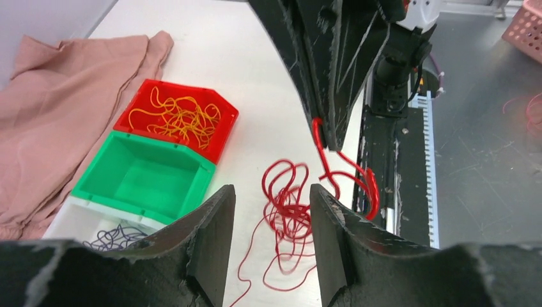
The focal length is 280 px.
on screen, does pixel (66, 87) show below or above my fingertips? above
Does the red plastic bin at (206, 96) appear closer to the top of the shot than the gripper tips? yes
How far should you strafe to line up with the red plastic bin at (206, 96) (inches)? left: 4.8 inches
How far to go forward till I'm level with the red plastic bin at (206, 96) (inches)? 12.7 inches
